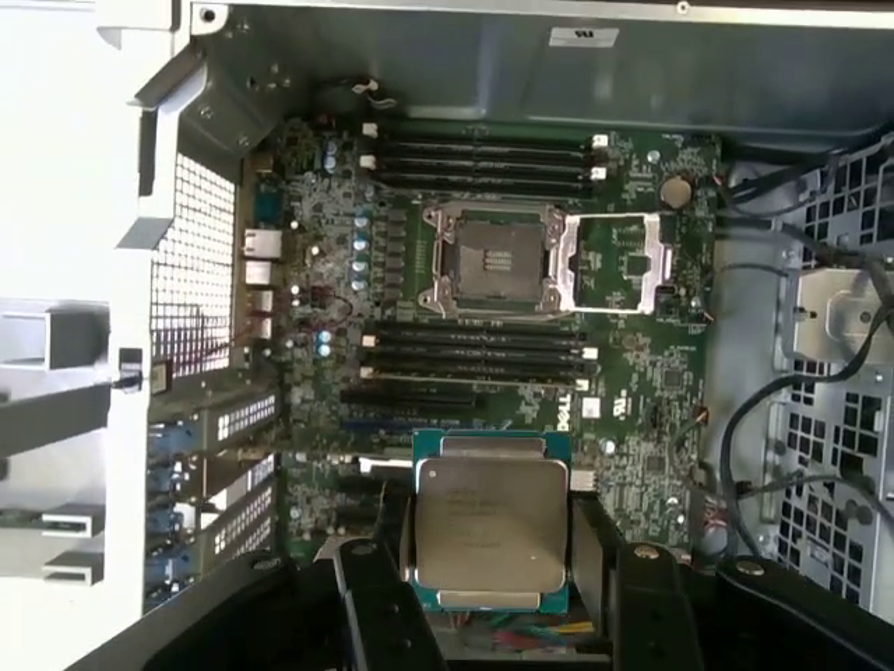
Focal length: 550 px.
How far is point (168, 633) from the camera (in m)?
0.082
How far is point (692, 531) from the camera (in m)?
0.375
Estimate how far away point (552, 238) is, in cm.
36.5
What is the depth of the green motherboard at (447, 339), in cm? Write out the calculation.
Real size ≈ 28.7 cm
Opposite edges: (278, 341), (704, 336)
Apparent size = √((704 − 278)² + (341 − 336)²) = 426 px
Depth = focal length × real size ÷ apparent size = 550 × 28.7 ÷ 426 = 37.1 cm
